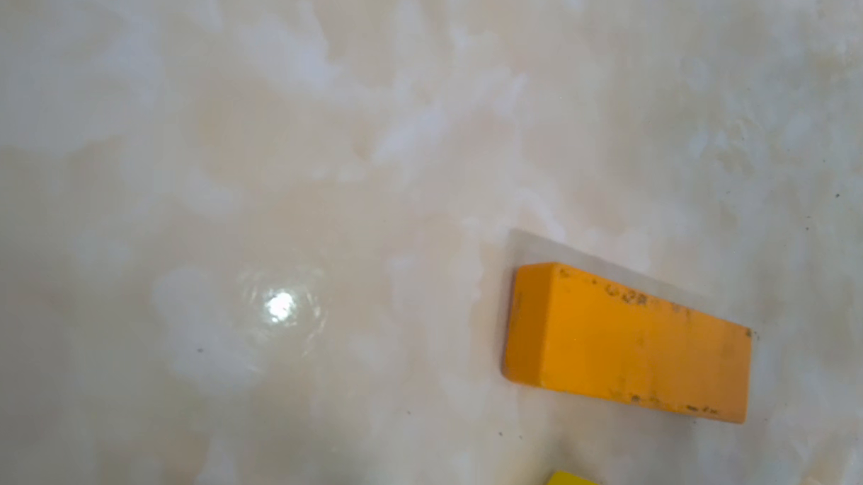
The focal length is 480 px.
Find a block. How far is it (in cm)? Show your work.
Pixel: (604, 341)
Edge pixels: (620, 401), (640, 292)
Size in the image = sqrt((640 - 620)**2 + (401 - 292)**2) = 111 px
True size ~ 2.7 cm
Distance = focal length * true size / size in the image = 480 * 2.7 / 111 = 11.7 cm
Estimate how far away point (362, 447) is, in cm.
10.4
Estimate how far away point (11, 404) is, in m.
0.077
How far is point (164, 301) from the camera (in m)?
0.087
